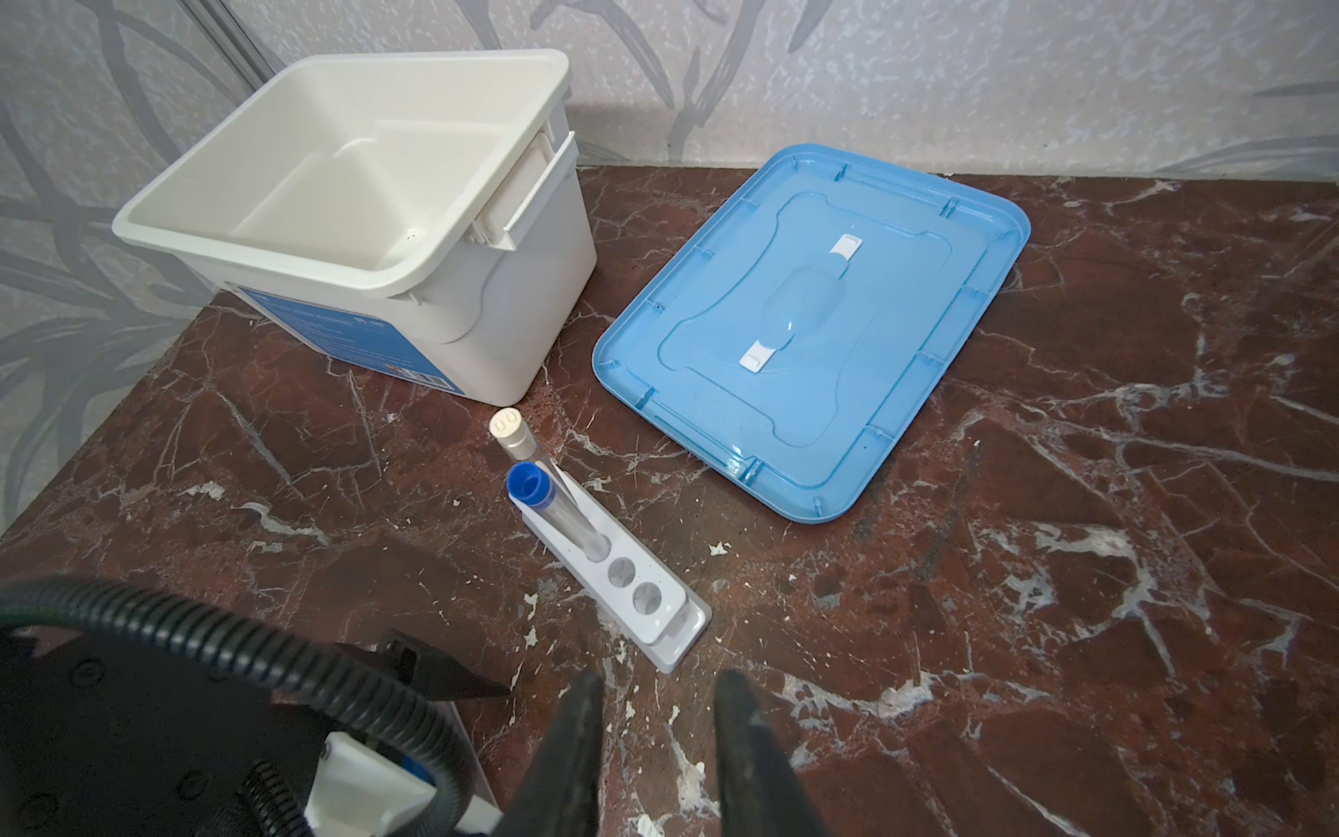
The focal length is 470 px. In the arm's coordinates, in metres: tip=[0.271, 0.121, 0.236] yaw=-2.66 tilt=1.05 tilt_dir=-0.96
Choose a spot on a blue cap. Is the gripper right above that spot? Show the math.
Blue cap: pixel (527, 480)
Spot straight below the gripper: (727, 724)
Error right in the picture ≈ -0.064 m
Error up in the picture ≈ 0.079 m
Picture right, in the arm's axes = (cos(yaw), sin(yaw)) = (cos(-2.66), sin(-2.66)) = (-0.886, -0.463)
Picture up, in the arm's axes = (-sin(yaw), cos(yaw)) = (0.463, -0.886)
Move = error right × picture right + error up × picture up = -0.064 × (-0.886, -0.463) + 0.079 × (0.463, -0.886) = (0.093, -0.040) m
New position = tip + move = (0.271, 0.121) + (0.093, -0.040) = (0.364, 0.081) m
Distance to move = √(0.093² + (-0.040)²) = 0.101 m
Lined up (within 0.02 m)? 0.101 ≥ 0.02, so no
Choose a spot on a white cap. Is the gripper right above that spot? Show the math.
White cap: pixel (509, 428)
Spot straight below the gripper: (727, 724)
Error right in the picture ≈ -0.076 m
Error up in the picture ≈ 0.103 m
Picture right, in the arm's axes = (cos(yaw), sin(yaw)) = (cos(-2.66), sin(-2.66)) = (-0.886, -0.463)
Picture up, in the arm's axes = (-sin(yaw), cos(yaw)) = (0.463, -0.886)
Move = error right × picture right + error up × picture up = -0.076 × (-0.886, -0.463) + 0.103 × (0.463, -0.886) = (0.115, -0.056) m
New position = tip + move = (0.271, 0.121) + (0.115, -0.056) = (0.386, 0.065) m
Distance to move = √(0.115² + (-0.056)²) = 0.128 m
Lined up (within 0.02 m)? 0.128 ≥ 0.02, so no
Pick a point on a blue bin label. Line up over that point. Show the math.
Blue bin label: pixel (356, 338)
Spot straight below the gripper: (727, 724)
Error right in the picture ≈ -0.276 m
Error up in the picture ≈ 0.257 m
Picture right, in the arm's axes = (cos(yaw), sin(yaw)) = (cos(-2.66), sin(-2.66)) = (-0.886, -0.463)
Picture up, in the arm's axes = (-sin(yaw), cos(yaw)) = (0.463, -0.886)
Move = error right × picture right + error up × picture up = -0.276 × (-0.886, -0.463) + 0.257 × (0.463, -0.886) = (0.364, -0.100) m
New position = tip + move = (0.271, 0.121) + (0.364, -0.100) = (0.635, 0.021) m
Distance to move = √(0.364² + (-0.100)²) = 0.377 m
Lined up before the move (within 0.02 m)? 0.377 ≥ 0.02, so no
